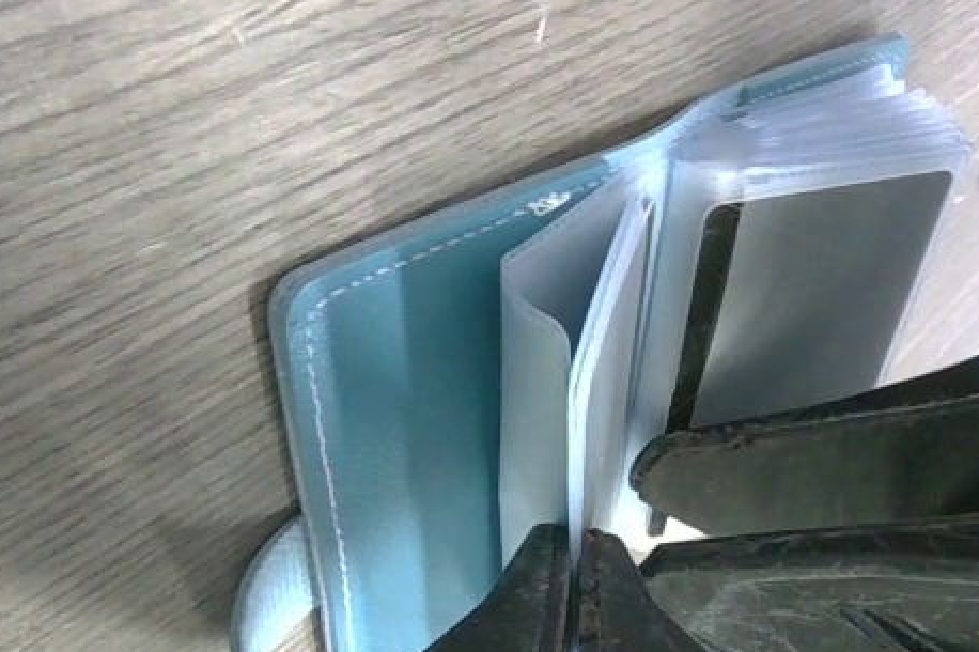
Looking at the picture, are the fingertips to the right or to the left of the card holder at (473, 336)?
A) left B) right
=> B) right
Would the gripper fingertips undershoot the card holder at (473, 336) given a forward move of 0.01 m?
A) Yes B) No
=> A) Yes
